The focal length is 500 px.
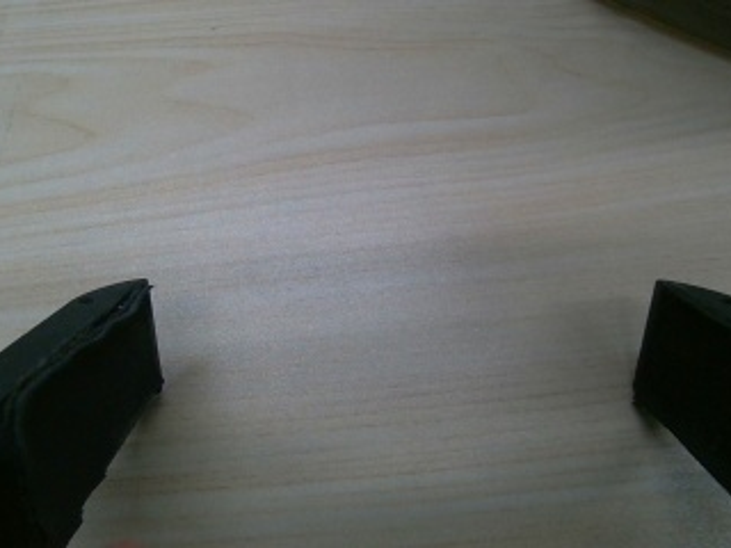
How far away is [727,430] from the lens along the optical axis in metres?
0.07

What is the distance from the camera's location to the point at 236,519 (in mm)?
90

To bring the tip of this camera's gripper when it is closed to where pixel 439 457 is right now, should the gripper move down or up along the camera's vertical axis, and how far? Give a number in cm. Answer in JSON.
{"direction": "down", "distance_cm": 2.7}

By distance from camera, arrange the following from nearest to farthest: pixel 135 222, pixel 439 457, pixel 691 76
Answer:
pixel 439 457, pixel 135 222, pixel 691 76

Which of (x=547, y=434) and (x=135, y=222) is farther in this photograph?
(x=135, y=222)

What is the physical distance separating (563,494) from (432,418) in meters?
0.03

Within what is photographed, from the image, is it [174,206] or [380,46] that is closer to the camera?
[174,206]

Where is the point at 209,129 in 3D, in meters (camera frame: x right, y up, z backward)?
(-0.041, 0.038, -0.129)

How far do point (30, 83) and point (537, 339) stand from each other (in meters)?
0.15

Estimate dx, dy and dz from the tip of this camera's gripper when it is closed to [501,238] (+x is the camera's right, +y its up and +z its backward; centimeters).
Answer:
(2.5, 1.6, -0.1)

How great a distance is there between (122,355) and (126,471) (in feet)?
0.11

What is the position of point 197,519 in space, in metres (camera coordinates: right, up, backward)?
(-0.031, -0.045, -0.090)

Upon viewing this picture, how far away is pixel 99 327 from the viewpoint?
2.81 inches

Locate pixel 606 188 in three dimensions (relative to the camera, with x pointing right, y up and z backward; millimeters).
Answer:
(58, 21, -121)

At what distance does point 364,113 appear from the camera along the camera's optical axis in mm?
132

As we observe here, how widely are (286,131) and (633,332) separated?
9.5cm

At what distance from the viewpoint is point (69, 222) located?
11.7cm

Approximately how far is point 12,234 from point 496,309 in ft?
0.38

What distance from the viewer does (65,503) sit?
6.2 centimetres

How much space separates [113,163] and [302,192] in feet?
0.17

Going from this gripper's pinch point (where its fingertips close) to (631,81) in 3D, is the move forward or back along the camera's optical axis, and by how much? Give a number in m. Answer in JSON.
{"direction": "forward", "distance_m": 0.023}

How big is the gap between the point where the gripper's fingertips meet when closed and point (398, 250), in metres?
0.01

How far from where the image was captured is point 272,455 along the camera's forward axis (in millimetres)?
95

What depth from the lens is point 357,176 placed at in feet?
0.40

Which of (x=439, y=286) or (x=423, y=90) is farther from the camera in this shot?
(x=423, y=90)

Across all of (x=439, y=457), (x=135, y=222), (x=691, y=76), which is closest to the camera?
(x=439, y=457)

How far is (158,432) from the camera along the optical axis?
9.6cm
